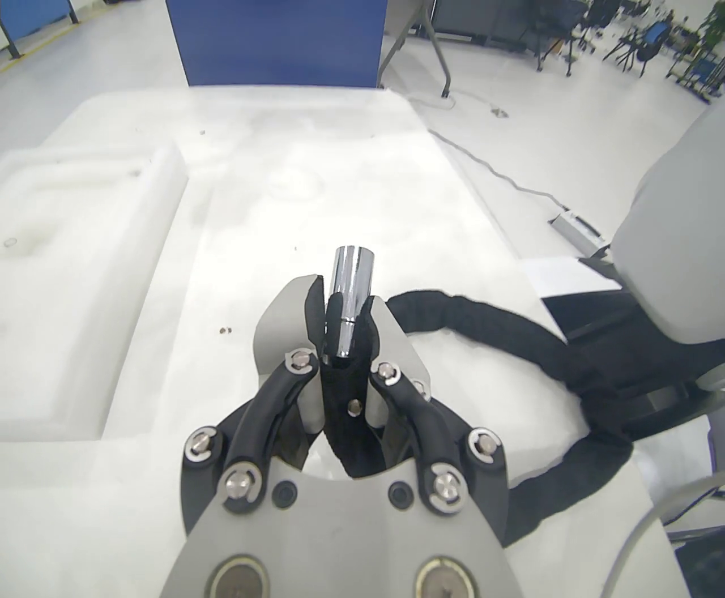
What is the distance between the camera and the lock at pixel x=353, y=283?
12.1 cm.
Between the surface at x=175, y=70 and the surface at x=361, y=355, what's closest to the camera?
The surface at x=361, y=355.
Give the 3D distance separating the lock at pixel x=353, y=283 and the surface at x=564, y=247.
156.1 cm.
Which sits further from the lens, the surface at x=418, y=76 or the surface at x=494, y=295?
The surface at x=418, y=76.
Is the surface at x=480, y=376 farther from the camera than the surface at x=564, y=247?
No.
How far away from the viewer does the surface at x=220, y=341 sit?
20.8 cm.
